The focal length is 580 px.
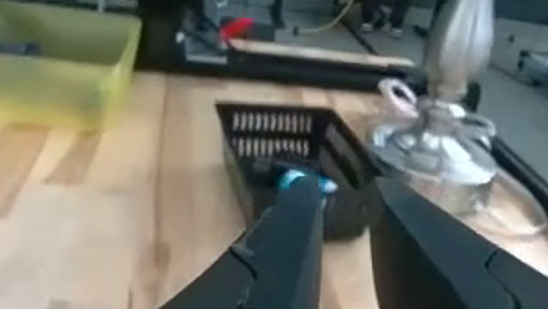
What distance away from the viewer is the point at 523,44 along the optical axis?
4251 millimetres

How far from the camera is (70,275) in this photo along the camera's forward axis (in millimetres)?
371

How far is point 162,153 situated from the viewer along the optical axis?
53.1 centimetres

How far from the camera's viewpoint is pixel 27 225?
409 mm

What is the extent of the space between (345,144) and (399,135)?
0.280 feet

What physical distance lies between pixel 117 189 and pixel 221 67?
11.63 inches

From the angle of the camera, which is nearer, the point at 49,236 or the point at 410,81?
the point at 49,236

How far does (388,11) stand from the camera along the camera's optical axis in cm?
427.0

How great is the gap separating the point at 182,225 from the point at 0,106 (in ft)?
0.698

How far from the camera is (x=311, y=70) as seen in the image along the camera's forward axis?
2.531ft

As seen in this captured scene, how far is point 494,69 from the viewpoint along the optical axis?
4.109m

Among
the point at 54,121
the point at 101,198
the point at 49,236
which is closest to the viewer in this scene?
the point at 49,236

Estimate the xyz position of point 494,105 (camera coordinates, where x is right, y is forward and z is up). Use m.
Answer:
(1.321, 3.419, 0.297)

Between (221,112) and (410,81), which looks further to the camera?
(410,81)

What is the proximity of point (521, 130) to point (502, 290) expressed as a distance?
328.1 cm

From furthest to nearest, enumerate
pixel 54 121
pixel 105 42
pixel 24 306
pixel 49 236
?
pixel 105 42, pixel 54 121, pixel 49 236, pixel 24 306

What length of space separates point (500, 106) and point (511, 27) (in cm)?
127.8

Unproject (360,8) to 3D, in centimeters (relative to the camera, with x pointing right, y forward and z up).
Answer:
(64.4, 426.2, 109.3)

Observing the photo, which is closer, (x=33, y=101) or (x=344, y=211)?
(x=344, y=211)

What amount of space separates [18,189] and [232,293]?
424mm

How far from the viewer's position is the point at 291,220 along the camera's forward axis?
0.282 feet

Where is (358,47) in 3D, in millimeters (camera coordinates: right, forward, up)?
(560, 3805, 710)

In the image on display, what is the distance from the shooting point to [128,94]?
644mm
